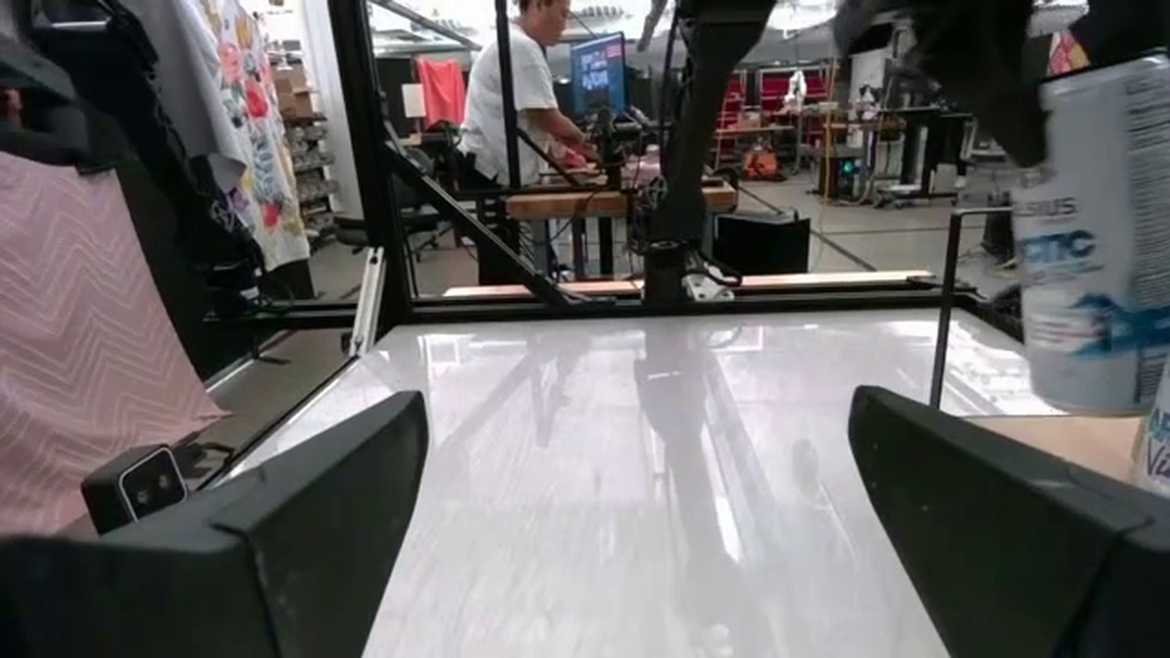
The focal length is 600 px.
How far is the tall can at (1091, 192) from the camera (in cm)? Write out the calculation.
True size ≈ 15.4 cm
Endpoints: (1091, 70), (1091, 413)
Apparent size = 413 − 70 = 343 px
Depth = focal length × true size ÷ apparent size = 600 × 15.4 ÷ 343 = 26.9 cm
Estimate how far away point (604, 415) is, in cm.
55.7
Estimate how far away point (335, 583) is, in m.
0.075
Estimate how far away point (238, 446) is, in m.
0.520
